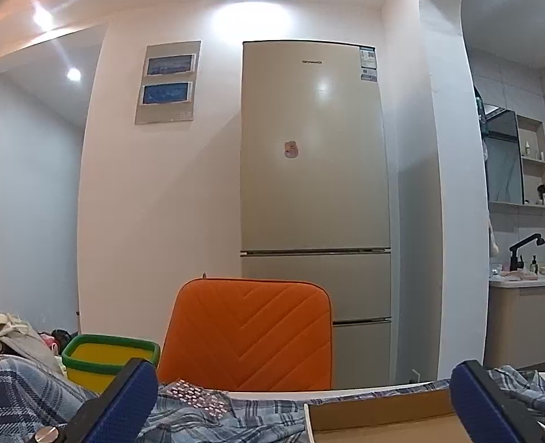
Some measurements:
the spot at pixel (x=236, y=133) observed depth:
1.72 metres
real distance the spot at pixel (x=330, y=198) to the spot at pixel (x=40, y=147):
2.95 metres
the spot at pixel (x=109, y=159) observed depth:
1.69 metres
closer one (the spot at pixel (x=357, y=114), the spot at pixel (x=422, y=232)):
The spot at pixel (x=357, y=114)
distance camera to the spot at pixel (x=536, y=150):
1.72 metres
